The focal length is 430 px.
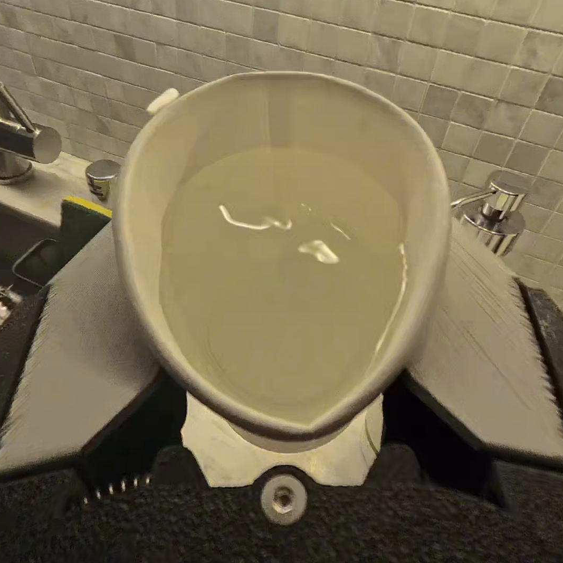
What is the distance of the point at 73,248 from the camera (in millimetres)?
486

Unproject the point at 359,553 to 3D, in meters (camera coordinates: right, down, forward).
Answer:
(0.009, 0.029, 0.052)

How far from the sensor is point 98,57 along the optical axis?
46.1 centimetres

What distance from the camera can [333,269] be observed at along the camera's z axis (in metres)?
0.132

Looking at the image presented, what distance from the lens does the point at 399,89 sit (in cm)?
35.2

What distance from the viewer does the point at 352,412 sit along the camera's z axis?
0.073 m

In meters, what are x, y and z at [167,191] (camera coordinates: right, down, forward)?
(-0.030, -0.025, 0.111)

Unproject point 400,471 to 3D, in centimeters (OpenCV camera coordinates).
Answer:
(1.6, 2.5, 6.1)

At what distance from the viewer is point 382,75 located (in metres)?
0.349

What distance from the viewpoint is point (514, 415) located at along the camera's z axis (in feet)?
0.224

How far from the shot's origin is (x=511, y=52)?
0.978 ft

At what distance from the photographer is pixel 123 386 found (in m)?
0.073
